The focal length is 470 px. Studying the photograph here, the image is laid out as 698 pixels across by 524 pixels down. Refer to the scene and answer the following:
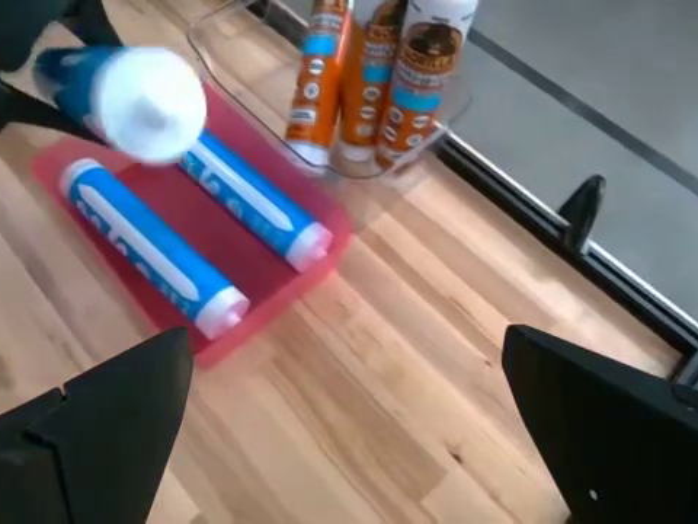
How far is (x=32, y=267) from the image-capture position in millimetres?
430

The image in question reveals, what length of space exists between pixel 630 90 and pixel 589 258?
5.917 feet

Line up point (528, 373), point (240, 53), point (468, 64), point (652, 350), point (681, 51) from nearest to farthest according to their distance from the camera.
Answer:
point (528, 373), point (652, 350), point (240, 53), point (468, 64), point (681, 51)

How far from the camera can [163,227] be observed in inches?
16.57

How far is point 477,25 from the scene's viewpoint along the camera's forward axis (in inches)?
79.17

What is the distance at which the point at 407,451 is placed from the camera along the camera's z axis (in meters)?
0.402

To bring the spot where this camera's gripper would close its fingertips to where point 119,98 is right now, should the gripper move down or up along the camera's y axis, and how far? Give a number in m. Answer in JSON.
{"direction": "up", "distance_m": 0.103}

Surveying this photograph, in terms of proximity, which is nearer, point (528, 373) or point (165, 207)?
point (528, 373)

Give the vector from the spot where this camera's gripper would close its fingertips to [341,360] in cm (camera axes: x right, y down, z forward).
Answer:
(-1.0, 7.0, 31.9)

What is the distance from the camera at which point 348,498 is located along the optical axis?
37.9 centimetres

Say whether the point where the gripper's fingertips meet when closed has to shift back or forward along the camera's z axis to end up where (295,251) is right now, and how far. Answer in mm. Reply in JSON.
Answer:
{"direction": "forward", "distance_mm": 313}

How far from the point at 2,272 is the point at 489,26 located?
82.12 inches

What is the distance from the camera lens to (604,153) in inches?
69.17

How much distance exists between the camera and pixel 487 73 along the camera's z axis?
187.9cm

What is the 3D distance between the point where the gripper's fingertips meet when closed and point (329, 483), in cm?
31.7

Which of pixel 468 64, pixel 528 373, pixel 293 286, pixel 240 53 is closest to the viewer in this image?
pixel 528 373

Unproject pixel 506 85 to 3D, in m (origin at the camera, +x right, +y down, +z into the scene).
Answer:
(0.602, -0.679, 1.860)

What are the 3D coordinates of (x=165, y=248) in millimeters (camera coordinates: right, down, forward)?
(-162, -12, 404)

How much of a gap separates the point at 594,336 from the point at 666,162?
1649mm

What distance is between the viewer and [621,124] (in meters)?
1.843

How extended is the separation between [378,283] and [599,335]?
0.219 meters

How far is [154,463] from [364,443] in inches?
13.37

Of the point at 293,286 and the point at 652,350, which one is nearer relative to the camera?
the point at 293,286

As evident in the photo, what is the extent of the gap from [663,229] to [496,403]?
1524 mm

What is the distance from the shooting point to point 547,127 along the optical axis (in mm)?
1783

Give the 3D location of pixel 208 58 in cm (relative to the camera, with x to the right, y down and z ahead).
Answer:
(-17.8, -25.7, 58.4)

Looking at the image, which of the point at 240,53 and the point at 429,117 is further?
the point at 240,53
